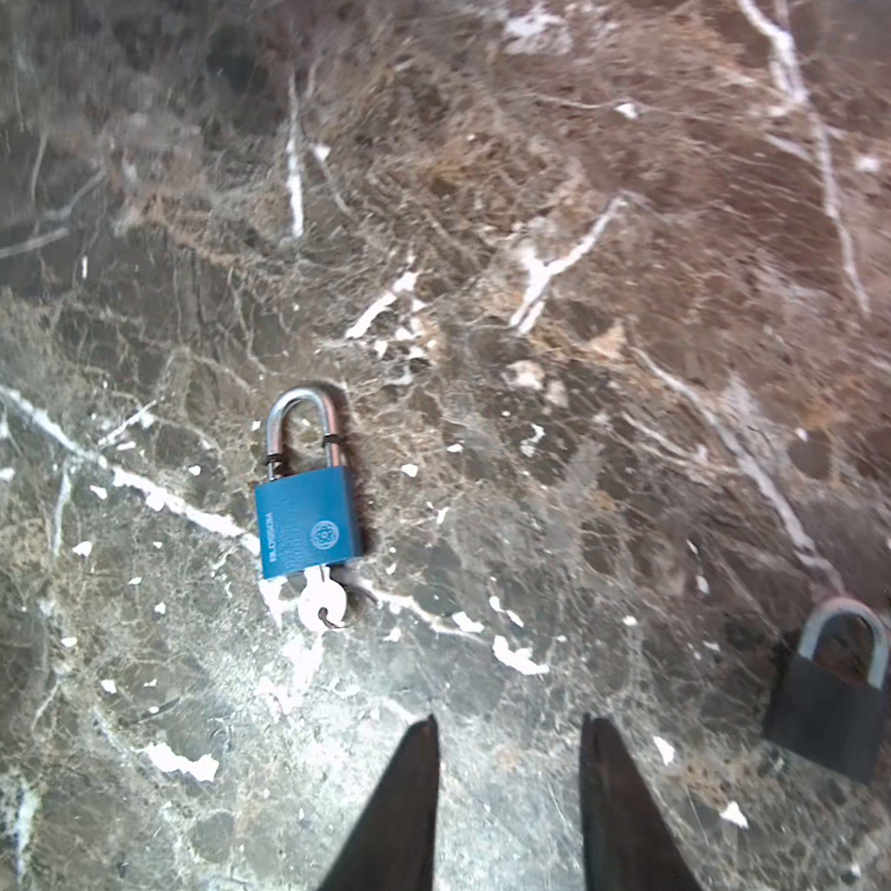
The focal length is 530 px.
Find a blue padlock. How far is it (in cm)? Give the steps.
Pixel: (308, 525)
Edge pixels: (287, 391), (313, 565)
Size in the image = √((313 − 287)² + (565 − 391)²) = 176 px
True size ≈ 6.9 cm
Depth = focal length × true size / size in the image = 530 × 6.9 / 176 = 20.8 cm
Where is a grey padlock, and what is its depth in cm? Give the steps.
Pixel: (828, 712)
Edge pixels: (811, 760), (874, 613)
Size in the image = √((874 − 811)² + (760 − 613)²) = 160 px
True size ≈ 5.1 cm
Depth = focal length × true size / size in the image = 530 × 5.1 / 160 = 16.9 cm
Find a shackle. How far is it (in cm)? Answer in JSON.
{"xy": [838, 607], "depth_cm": 18.4}
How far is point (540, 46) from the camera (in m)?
0.25
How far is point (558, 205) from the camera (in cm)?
23.0
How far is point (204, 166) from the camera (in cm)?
25.8
